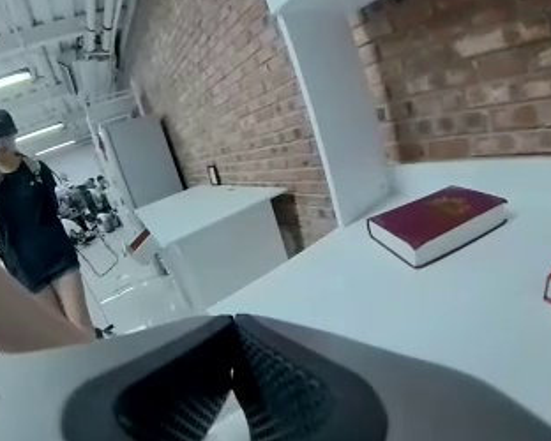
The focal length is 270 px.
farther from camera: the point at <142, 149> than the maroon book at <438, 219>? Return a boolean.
true

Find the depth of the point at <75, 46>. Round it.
Estimated at 231 cm.

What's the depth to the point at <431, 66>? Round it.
The camera is 56 cm from the point at <431, 66>.

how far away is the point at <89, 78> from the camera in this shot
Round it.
Its depth is about 288 cm.

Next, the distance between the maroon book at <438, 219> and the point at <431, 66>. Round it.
Somewhere around 40 cm.

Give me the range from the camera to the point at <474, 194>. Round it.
Maybe 48 cm.

